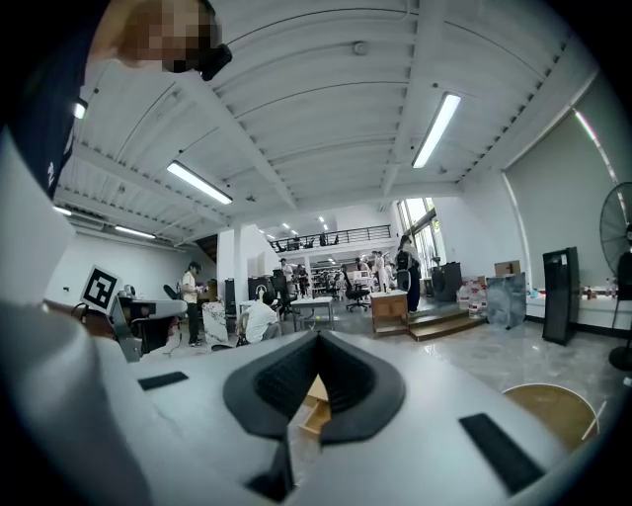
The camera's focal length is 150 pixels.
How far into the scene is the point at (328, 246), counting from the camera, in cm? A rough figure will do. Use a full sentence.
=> The camera sees the point at (328, 246) at a depth of 595 cm.
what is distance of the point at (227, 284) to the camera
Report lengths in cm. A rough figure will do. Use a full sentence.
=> The range from the camera to the point at (227, 284) is 357 cm.
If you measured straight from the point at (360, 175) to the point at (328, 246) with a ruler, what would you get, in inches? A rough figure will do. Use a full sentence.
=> The real-world distance between the point at (360, 175) and the point at (328, 246) is approximately 143 in.
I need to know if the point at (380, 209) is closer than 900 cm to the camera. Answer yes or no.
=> yes
